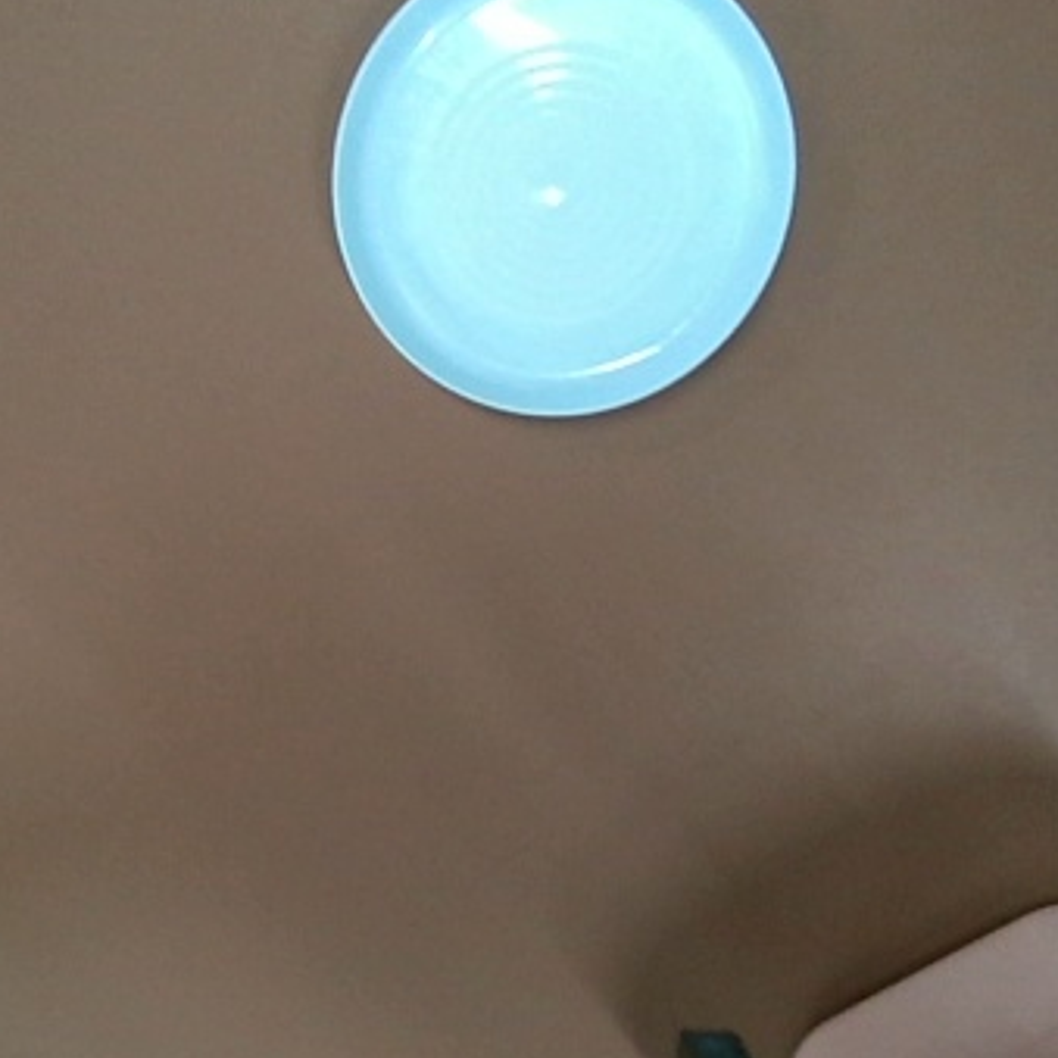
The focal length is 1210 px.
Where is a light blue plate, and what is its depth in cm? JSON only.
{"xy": [566, 126], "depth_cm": 49.4}
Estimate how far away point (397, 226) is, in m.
0.515
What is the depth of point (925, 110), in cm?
48.0
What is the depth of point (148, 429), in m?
0.563
